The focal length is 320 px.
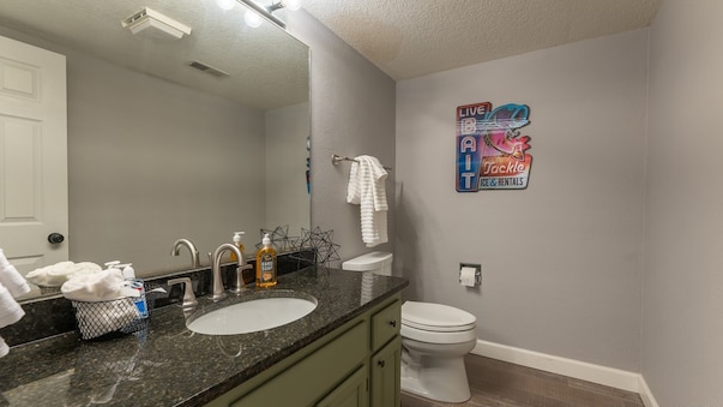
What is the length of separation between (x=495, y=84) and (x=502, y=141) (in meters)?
0.42

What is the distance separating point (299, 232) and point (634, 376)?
2229 millimetres

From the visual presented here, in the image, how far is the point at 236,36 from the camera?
4.83 ft

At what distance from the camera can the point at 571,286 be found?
7.06 ft

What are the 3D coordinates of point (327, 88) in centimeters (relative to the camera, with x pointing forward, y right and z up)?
(198, -20, 70)

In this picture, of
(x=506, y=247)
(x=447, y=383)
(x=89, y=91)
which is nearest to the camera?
(x=89, y=91)

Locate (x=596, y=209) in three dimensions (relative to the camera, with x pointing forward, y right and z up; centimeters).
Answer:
(208, 152, -4)

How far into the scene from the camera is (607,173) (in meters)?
2.05

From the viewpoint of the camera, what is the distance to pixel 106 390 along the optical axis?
62 centimetres

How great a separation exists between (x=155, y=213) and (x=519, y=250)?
2205mm

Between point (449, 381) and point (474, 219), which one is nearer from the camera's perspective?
point (449, 381)

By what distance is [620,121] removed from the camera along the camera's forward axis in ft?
6.61

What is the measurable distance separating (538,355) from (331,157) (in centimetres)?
197

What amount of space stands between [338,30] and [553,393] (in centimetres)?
257

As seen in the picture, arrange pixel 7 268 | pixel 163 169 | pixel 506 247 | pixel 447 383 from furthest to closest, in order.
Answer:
pixel 506 247, pixel 447 383, pixel 163 169, pixel 7 268

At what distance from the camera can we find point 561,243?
2178mm

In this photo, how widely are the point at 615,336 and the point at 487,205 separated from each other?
113 cm

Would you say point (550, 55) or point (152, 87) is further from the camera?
point (550, 55)

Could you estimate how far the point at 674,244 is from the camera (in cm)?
149

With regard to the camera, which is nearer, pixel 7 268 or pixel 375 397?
pixel 7 268

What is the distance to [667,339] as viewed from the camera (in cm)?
156

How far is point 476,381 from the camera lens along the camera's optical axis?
208 cm

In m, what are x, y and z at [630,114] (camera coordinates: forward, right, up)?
(1.99, 1.65, 0.54)
